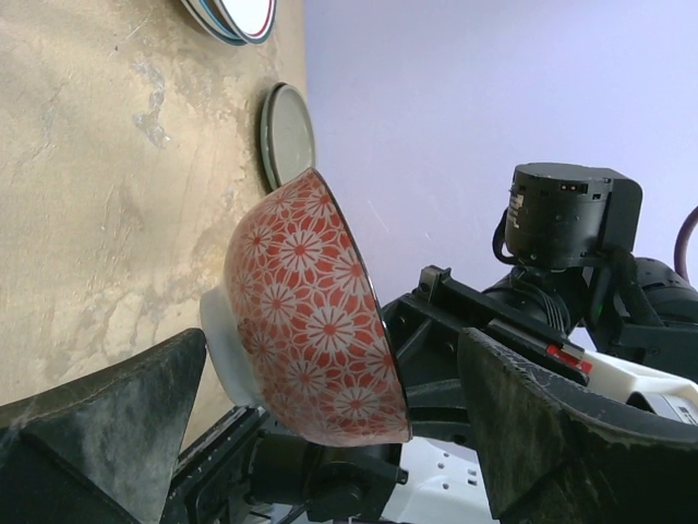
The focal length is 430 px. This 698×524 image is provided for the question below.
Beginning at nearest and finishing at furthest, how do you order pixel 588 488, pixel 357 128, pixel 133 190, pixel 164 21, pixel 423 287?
pixel 588 488, pixel 423 287, pixel 133 190, pixel 164 21, pixel 357 128

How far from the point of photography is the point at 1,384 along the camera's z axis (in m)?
0.198

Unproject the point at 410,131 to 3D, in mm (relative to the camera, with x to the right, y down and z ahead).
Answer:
(84, -200, 634)

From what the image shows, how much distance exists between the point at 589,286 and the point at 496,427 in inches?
7.85

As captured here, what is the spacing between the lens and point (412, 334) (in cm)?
21.7

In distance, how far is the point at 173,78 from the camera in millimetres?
325

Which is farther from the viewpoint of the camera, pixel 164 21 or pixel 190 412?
pixel 164 21

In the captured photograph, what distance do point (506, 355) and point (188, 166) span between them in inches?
12.07

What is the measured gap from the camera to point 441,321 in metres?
0.217

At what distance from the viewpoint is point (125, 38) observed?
27.7 centimetres

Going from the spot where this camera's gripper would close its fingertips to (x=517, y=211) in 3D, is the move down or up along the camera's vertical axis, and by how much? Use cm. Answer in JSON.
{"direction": "up", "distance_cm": 5.9}

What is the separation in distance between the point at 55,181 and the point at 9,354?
91 millimetres

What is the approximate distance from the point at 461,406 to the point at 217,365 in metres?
0.115

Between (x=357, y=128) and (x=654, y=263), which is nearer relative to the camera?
(x=654, y=263)

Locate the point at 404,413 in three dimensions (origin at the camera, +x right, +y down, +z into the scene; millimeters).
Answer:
(16, 47, 135)

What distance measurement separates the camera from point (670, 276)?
273 mm

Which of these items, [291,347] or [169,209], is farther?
[169,209]

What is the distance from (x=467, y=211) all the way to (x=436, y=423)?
472 millimetres

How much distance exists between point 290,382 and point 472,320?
0.124 m

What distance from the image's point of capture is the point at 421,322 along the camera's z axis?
222 millimetres

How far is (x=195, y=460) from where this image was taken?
346 millimetres

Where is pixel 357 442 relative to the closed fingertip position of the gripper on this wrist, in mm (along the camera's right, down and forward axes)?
(9, 38, 1)

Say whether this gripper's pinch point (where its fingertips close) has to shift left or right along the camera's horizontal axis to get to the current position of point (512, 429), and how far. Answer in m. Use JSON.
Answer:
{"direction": "right", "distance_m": 0.045}

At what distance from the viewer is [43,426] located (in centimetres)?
6.9

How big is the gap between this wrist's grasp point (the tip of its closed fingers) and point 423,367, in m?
0.077

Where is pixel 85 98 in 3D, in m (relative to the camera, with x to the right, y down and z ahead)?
(-0.158, -0.098, 0.246)

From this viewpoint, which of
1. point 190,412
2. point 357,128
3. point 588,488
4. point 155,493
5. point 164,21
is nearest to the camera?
point 588,488
